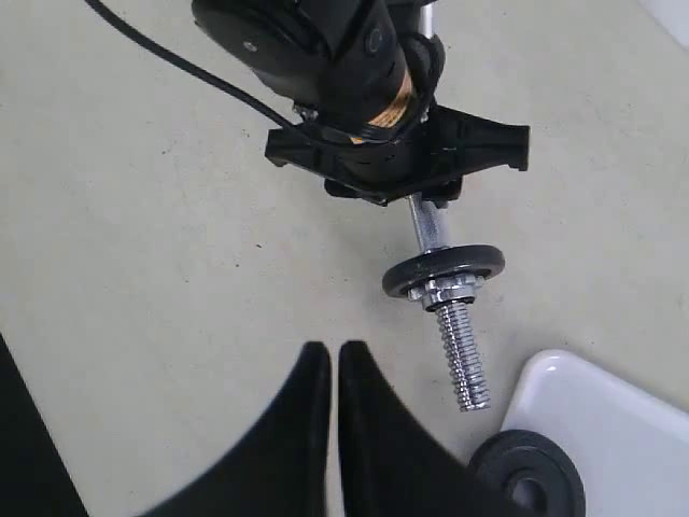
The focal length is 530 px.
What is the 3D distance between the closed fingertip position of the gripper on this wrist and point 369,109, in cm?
16.3

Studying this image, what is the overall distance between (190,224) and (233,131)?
97 mm

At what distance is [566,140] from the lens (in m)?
0.53

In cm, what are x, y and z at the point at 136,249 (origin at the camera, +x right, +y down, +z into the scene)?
(-16.9, 1.1, 43.7)

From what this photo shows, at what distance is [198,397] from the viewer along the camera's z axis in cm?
40.2

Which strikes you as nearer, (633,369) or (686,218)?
(633,369)

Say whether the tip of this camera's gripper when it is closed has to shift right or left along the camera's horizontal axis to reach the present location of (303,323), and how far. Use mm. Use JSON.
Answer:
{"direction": "left", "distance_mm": 32}

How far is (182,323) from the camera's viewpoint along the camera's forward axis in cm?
42.0

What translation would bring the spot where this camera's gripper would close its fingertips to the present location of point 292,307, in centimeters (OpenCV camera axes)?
(-4.1, 2.7, 31.5)

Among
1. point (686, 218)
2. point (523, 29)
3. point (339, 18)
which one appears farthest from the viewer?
point (523, 29)

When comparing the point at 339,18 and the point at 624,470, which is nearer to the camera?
the point at 339,18

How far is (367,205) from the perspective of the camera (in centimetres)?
47.7

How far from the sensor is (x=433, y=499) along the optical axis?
63 millimetres

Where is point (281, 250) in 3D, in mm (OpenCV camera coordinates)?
(-52, 12, 451)

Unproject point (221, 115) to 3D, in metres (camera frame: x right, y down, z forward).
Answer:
(-0.112, -0.111, 0.491)

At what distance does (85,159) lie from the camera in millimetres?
460

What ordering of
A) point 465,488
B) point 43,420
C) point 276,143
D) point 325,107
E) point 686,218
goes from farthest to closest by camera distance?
point 686,218 → point 43,420 → point 276,143 → point 325,107 → point 465,488

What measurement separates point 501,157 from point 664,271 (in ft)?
0.93

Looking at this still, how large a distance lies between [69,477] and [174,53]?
369 millimetres

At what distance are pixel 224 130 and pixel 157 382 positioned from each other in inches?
8.86

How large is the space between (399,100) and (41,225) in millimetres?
329

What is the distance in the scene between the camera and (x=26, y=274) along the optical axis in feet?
1.38

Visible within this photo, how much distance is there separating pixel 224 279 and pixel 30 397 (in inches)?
6.30

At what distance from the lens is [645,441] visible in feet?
1.41

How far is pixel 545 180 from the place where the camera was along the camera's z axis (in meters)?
0.51

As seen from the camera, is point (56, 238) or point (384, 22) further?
point (56, 238)

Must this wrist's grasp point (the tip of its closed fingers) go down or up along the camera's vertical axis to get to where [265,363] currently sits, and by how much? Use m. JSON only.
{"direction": "down", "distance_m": 0.068}
